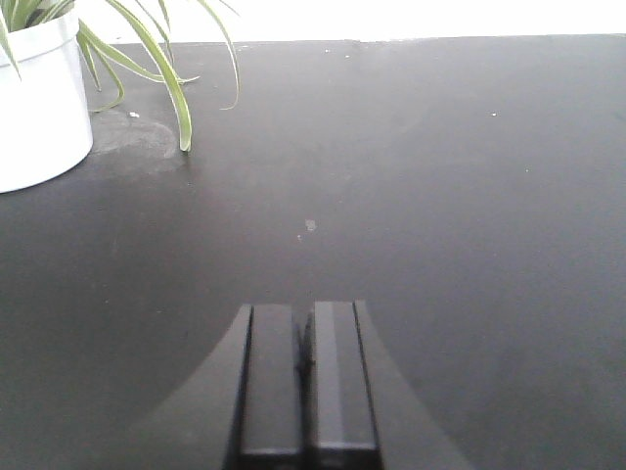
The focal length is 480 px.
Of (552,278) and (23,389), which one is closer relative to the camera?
(23,389)

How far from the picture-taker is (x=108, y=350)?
0.275 meters

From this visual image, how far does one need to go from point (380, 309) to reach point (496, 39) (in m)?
0.585

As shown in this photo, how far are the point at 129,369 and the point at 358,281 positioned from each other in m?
0.145

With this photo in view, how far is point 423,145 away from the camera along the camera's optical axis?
461mm

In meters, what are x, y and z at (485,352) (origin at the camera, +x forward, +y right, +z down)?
(0.266, 0.099, 0.075)

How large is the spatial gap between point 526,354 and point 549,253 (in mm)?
95

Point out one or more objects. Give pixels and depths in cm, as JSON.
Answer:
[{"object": "white plant pot", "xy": [33, 108], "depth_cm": 39.1}, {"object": "black counter", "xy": [440, 196], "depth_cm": 39.1}]

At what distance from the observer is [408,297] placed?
301 millimetres

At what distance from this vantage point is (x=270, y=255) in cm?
33.8

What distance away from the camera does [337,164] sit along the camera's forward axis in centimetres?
43.8

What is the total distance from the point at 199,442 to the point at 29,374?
240 millimetres

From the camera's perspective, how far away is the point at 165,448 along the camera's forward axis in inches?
2.68

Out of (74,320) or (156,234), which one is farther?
(156,234)

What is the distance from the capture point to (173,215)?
380mm

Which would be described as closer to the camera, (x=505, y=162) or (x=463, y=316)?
(x=463, y=316)

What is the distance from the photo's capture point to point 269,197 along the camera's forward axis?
1.306ft

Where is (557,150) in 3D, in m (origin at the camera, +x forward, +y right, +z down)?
(0.445, 0.231, -0.060)
